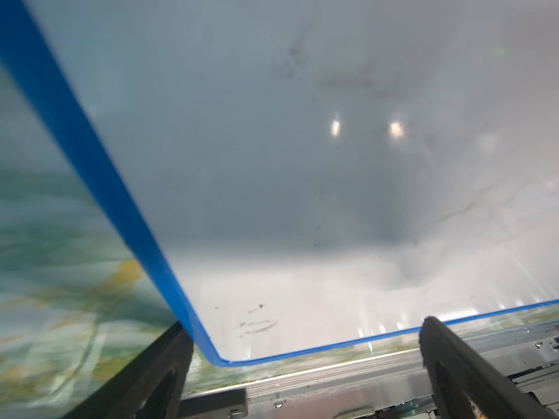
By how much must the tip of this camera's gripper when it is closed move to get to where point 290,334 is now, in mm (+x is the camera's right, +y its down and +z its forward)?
(-2, 14, 27)

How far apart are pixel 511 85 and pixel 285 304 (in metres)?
0.095

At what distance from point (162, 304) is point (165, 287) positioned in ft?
0.038

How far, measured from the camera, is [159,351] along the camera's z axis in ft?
0.266

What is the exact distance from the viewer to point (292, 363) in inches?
6.52

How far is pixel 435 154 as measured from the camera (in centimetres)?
5.3

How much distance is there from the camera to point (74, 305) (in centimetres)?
8.2

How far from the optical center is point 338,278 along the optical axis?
0.091 metres

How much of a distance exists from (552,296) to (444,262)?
0.448 ft

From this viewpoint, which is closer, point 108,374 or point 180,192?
point 180,192

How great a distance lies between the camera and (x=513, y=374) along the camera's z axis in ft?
1.127

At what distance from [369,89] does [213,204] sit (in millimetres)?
42

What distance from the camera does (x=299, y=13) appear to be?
3.5cm

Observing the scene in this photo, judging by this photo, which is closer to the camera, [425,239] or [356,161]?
[356,161]

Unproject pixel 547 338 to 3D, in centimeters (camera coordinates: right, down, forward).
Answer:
(33.9, 15.4, 27.4)

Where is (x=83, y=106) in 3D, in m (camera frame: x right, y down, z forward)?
(-0.033, -0.016, 0.042)

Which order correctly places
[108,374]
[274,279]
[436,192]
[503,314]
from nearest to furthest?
[436,192] → [274,279] → [108,374] → [503,314]

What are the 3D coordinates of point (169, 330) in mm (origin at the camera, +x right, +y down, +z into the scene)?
(-39, 40, 89)

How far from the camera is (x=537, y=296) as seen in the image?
143 millimetres

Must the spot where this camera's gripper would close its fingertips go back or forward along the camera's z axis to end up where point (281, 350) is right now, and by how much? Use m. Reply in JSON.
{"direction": "forward", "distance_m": 0.040}

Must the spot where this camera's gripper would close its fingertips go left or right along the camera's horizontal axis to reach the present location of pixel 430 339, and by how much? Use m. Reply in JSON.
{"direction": "right", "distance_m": 0.048}

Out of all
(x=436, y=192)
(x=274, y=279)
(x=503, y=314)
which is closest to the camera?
(x=436, y=192)

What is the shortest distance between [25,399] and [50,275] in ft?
0.376

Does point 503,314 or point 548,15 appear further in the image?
point 503,314

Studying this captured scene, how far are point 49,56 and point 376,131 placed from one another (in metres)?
0.057

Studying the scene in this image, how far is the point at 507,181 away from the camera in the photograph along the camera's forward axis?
62 millimetres

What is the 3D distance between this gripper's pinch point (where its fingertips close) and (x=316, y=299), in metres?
0.014
